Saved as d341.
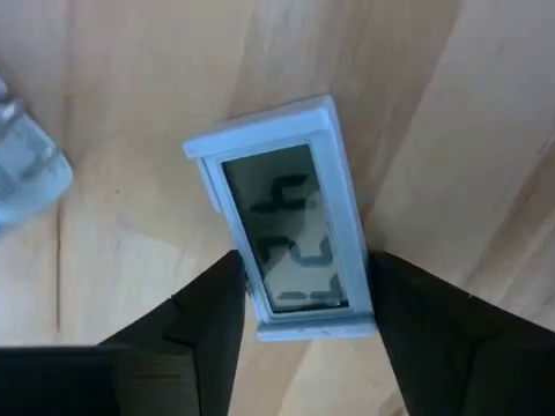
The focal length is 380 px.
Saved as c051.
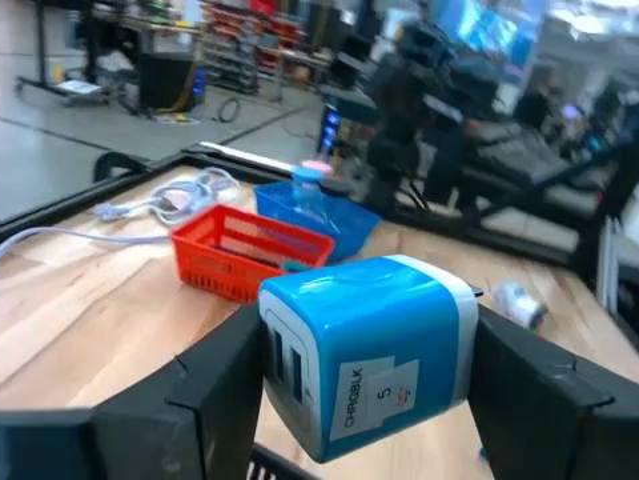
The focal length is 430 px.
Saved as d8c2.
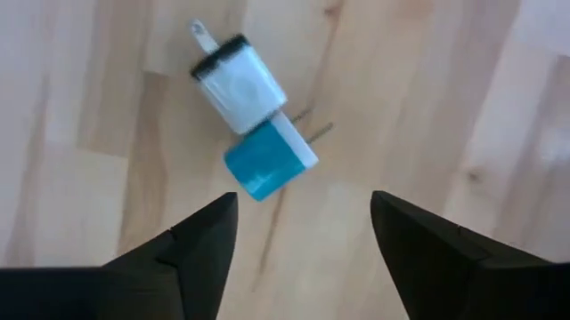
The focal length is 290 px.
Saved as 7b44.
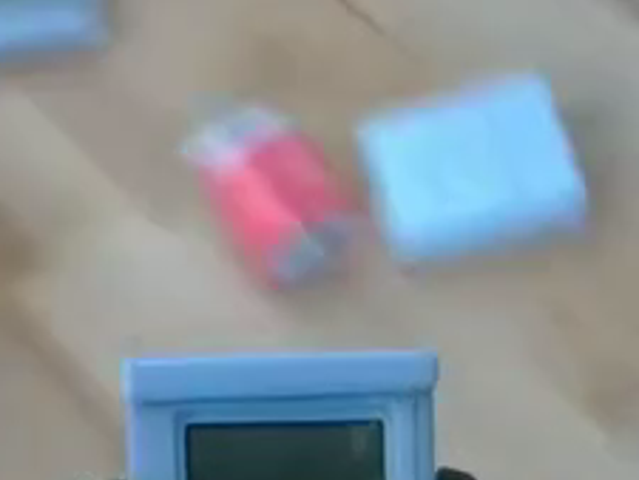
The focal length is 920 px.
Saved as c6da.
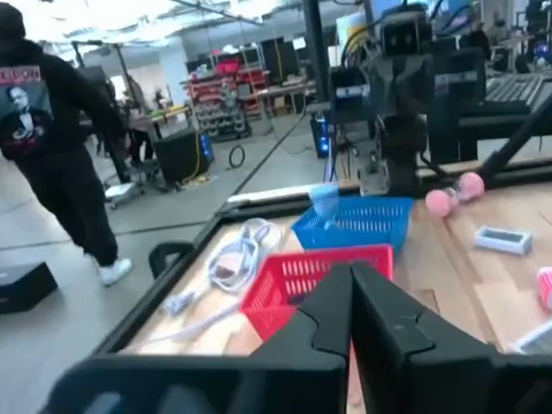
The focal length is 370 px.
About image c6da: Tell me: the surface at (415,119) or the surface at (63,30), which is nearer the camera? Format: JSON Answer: {"value": "surface at (415,119)"}
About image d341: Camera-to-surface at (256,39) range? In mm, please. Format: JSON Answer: {"value_mm": 86}
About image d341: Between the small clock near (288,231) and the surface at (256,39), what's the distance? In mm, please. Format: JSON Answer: {"value_mm": 46}
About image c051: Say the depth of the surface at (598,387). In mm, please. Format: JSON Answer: {"value_mm": 63}
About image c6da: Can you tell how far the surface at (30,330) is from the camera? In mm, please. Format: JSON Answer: {"value_mm": 2292}
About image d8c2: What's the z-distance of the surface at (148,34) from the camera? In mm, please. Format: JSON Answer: {"value_mm": 147}
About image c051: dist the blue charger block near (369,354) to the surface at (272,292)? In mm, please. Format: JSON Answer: {"value_mm": 25}
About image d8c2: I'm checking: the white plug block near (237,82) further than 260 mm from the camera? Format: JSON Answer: {"value": false}
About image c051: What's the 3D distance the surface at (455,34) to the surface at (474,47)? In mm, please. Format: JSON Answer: {"value_mm": 121}
